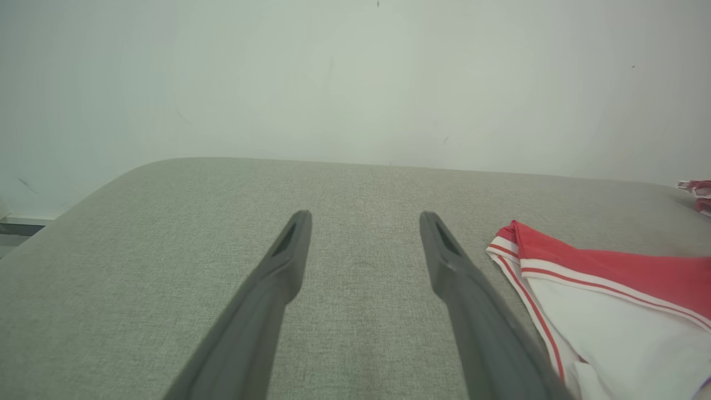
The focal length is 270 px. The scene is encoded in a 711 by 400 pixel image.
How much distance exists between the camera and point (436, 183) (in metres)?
0.392

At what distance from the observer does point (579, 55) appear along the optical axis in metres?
0.533

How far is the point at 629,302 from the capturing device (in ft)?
0.725

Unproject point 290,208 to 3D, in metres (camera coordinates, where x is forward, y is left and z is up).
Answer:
(0.310, 0.075, 0.004)

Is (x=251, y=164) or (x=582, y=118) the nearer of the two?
(x=251, y=164)

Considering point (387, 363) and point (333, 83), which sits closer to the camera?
point (387, 363)

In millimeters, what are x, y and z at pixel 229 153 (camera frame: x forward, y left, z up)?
(611, 289, 133)

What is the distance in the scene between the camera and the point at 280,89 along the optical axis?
1.806 ft

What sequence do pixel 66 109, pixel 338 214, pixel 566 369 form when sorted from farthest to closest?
1. pixel 66 109
2. pixel 338 214
3. pixel 566 369

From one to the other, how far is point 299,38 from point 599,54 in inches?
24.54

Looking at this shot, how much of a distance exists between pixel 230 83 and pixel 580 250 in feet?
2.073

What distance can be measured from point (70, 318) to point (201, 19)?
53.1cm

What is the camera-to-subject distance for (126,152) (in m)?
0.598

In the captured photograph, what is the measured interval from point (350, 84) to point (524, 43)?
14.16 inches

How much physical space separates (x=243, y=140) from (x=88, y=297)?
46.0 cm

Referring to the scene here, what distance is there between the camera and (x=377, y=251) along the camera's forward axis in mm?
256

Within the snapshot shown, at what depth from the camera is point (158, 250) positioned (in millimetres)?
247

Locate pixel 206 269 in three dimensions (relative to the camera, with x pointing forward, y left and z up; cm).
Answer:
(23.0, 12.9, -5.1)

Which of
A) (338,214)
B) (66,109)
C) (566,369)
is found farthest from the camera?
(66,109)

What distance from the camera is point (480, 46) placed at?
52.2 cm

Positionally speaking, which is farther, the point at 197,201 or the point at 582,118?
the point at 582,118

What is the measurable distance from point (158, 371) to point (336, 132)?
525 millimetres

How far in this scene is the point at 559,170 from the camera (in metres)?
0.665
